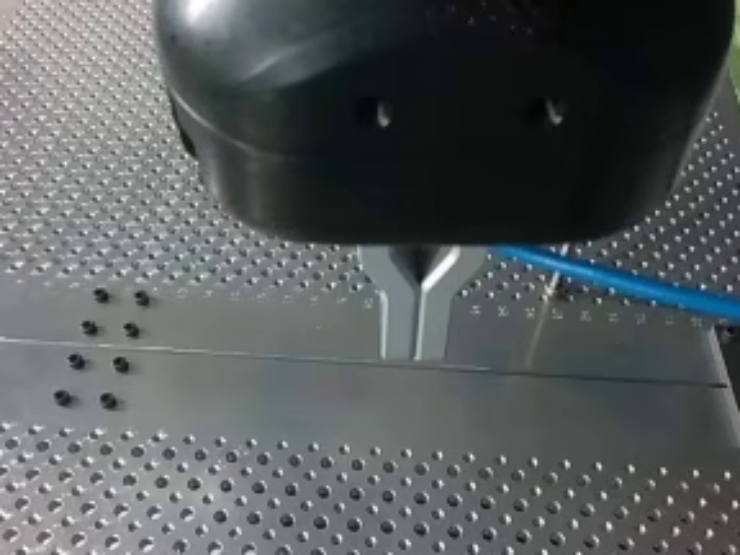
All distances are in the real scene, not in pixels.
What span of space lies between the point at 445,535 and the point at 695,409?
7.69 inches

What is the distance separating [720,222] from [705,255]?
0.147ft

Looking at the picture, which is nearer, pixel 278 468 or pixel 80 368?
pixel 278 468

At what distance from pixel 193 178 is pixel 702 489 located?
0.455 metres

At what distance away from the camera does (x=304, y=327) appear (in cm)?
56.1

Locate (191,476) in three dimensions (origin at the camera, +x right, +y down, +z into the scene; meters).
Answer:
(-0.111, 0.123, 0.478)

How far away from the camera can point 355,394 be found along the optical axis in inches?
20.62

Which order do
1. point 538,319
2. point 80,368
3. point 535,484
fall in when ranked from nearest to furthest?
1. point 535,484
2. point 80,368
3. point 538,319

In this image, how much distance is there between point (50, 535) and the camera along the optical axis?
0.452 meters

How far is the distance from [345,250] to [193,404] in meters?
0.176

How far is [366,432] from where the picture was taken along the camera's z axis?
0.503m

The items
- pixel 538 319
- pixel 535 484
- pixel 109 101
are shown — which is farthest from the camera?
pixel 109 101

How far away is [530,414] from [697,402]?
114mm

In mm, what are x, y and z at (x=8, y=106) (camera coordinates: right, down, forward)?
(-334, -158, 726)

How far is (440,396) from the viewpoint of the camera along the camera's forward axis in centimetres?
52.5

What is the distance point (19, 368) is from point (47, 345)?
0.080ft

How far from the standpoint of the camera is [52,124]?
71.1 centimetres

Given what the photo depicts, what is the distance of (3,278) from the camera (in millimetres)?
584

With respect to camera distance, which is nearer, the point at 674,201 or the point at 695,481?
the point at 695,481

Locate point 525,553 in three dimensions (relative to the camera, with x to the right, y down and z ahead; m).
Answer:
(0.091, 0.161, 0.452)

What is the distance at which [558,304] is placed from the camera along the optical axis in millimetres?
584

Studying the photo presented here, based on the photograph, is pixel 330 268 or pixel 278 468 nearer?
pixel 278 468

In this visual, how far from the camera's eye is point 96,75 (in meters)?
0.761
